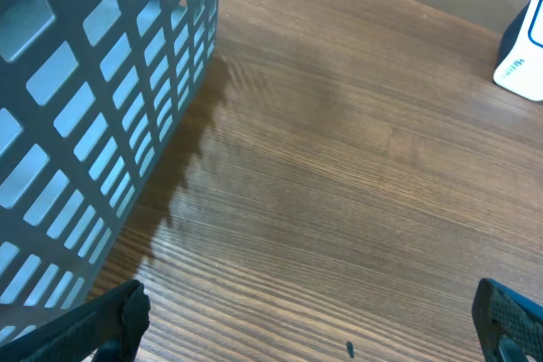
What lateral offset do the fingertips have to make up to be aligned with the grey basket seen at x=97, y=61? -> left 10 cm
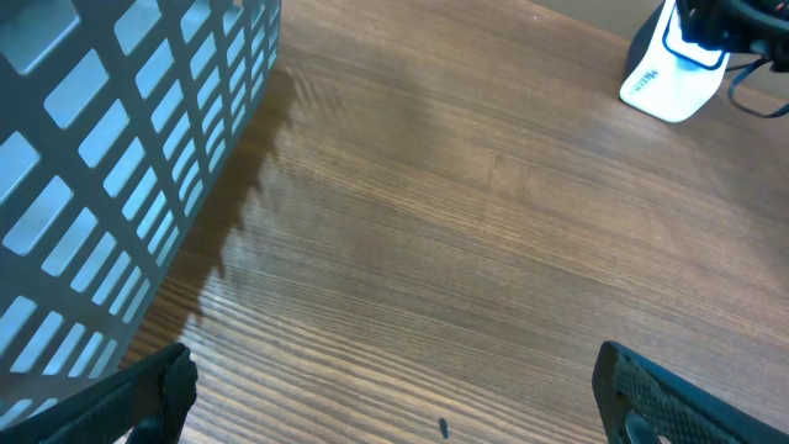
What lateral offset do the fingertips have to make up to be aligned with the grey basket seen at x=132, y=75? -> left 10 cm
